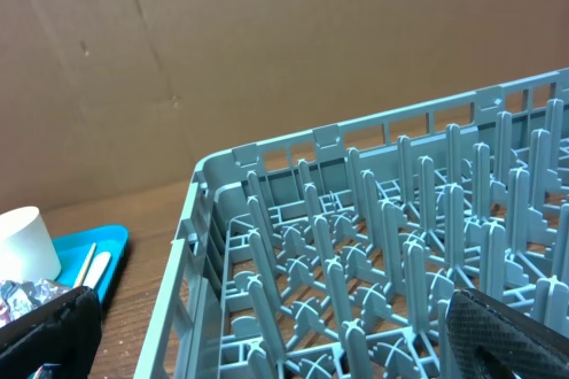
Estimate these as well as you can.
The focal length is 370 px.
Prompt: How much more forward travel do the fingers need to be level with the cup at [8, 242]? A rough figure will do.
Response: Counting only the direction the gripper points, the cup at [8, 242] is ahead of the jaw tips by 25 cm.

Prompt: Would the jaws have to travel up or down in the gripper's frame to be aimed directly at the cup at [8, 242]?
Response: For pointing at the cup at [8, 242], the required vertical shift in the gripper's own frame is down.

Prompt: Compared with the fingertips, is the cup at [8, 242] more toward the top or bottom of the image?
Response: The cup at [8, 242] is closer to the top edge than the fingertips.

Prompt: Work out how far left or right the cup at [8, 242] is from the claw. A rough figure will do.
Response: Laterally, the cup at [8, 242] lies away from the gripper tips by 28 cm to the left.

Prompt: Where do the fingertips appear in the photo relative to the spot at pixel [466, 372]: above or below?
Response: In the photo, the fingertips are above the spot at pixel [466, 372].

